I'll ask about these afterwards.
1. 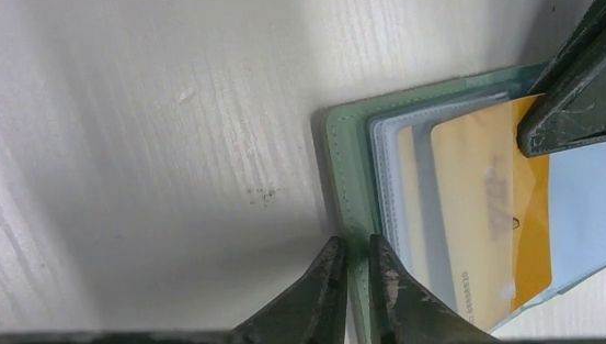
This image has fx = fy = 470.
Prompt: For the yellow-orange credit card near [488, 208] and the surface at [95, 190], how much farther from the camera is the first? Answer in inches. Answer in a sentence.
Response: In this image, the yellow-orange credit card near [488, 208] is behind the surface at [95, 190] by roughly 1.6 inches.

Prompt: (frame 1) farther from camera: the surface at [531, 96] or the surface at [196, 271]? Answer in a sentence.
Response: Looking at the surface at [531, 96] and the surface at [196, 271], the one further back is the surface at [531, 96].

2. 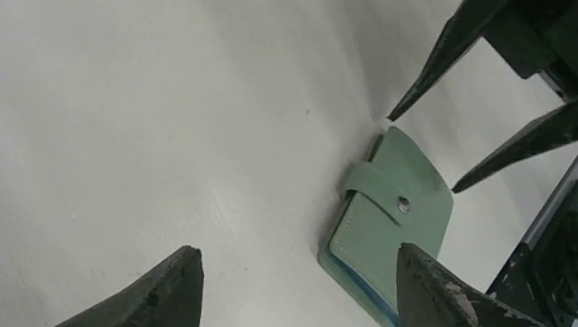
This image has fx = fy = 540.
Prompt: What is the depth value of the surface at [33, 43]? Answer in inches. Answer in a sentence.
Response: The camera is separated from the surface at [33, 43] by 8.1 inches.

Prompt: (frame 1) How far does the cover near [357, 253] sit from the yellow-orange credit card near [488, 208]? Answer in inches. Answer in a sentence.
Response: The distance separating the yellow-orange credit card near [488, 208] and the cover near [357, 253] is roughly 2.0 inches.

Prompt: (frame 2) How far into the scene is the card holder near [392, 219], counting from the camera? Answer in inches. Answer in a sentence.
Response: The distance from the camera to the card holder near [392, 219] comes out to 11.6 inches.

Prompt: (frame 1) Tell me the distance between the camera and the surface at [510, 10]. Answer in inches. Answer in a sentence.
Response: As far as I can tell, the surface at [510, 10] is 6.6 inches from the camera.

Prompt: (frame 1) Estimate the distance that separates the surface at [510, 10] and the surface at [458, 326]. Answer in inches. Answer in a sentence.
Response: Measured in 3D, the distance from the surface at [510, 10] to the surface at [458, 326] is 5.3 inches.

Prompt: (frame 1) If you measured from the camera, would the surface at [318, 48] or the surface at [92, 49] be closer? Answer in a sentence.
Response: For the surface at [318, 48] versus the surface at [92, 49], closer to the camera is the surface at [92, 49].

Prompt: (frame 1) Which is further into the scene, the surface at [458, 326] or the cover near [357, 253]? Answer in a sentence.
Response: Of the surface at [458, 326] and the cover near [357, 253], the camera is farther from the cover near [357, 253].

